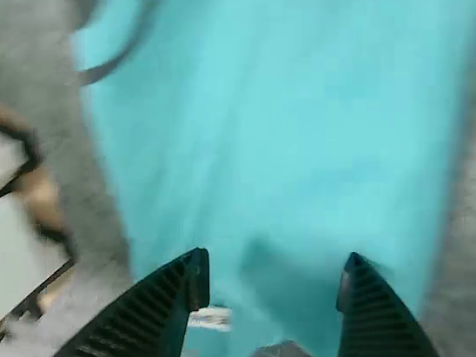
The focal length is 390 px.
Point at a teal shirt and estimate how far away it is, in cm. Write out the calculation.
Location: (280, 144)
Endpoints: (109, 181), (447, 181)
Span in the image = 447 - 109 = 338 px
Real span ~ 13.3 cm
Distance = focal length * real span / span in the image = 390 * 13.3 / 338 = 15.3 cm
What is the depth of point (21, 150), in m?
0.18
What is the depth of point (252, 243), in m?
0.17
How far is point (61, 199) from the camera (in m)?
0.19
